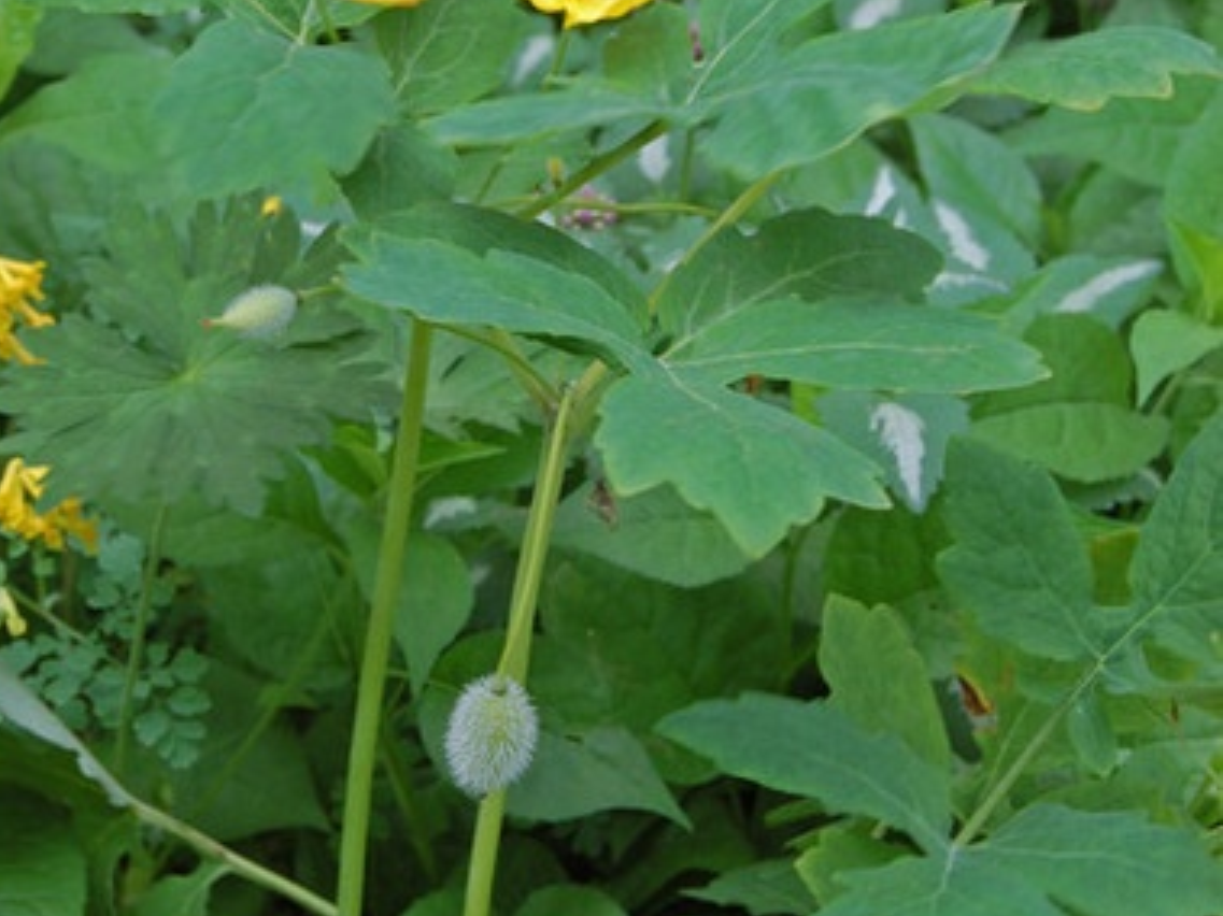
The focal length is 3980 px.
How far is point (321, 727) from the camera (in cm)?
87.3
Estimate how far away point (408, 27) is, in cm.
69.1
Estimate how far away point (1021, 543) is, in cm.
69.4
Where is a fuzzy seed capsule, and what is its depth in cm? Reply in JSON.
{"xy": [492, 736], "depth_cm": 67.9}
